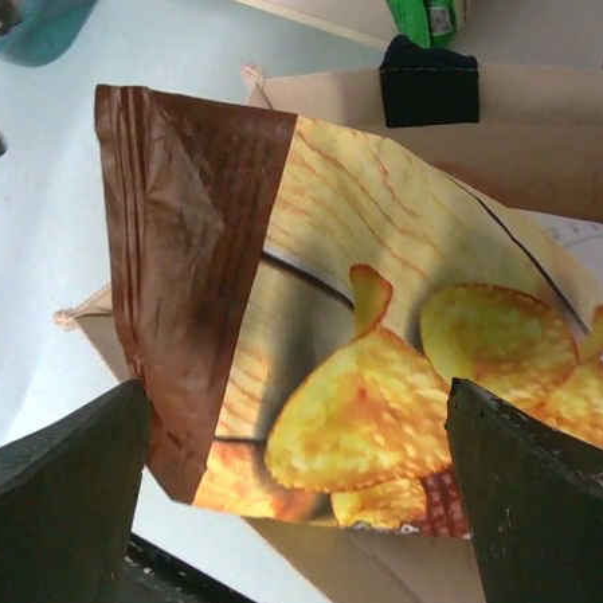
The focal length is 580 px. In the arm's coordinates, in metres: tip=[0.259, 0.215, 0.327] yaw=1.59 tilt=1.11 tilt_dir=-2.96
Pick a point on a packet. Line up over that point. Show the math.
Packet: at (369, 309)
Going straight down, the gripper lands at: (322, 397)
Offset right in the picture ≈ 0.016 m
Offset up in the picture ≈ 0.023 m
Picture right, in the arm's axes = (cos(yaw), sin(yaw)) = (cos(1.59), sin(1.59)) = (-0.019, 1.000)
Picture up, in the arm's axes = (-sin(yaw), cos(yaw)) = (-1.000, -0.019)
Move = offset right × picture right + offset up × picture up = 0.016 × (-0.019, 1.000) + 0.023 × (-1.000, -0.019) = (-0.023, 0.016) m
New position = tip + move = (0.259, 0.215) + (-0.023, 0.016) = (0.236, 0.231) m
Distance to move = √((-0.023)² + 0.016²) = 0.028 m
Lined up to begin with (within 0.02 m)? 0.028 ≥ 0.02, so no
